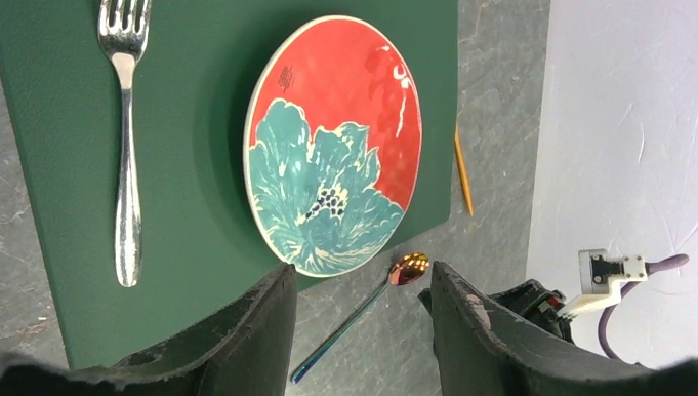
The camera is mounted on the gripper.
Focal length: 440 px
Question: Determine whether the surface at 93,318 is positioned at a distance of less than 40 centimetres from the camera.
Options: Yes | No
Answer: Yes

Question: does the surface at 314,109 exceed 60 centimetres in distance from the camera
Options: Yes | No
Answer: No

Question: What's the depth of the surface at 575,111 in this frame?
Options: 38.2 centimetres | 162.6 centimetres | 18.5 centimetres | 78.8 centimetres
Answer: 78.8 centimetres

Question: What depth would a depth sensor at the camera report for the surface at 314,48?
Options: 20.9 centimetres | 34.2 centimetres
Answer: 34.2 centimetres

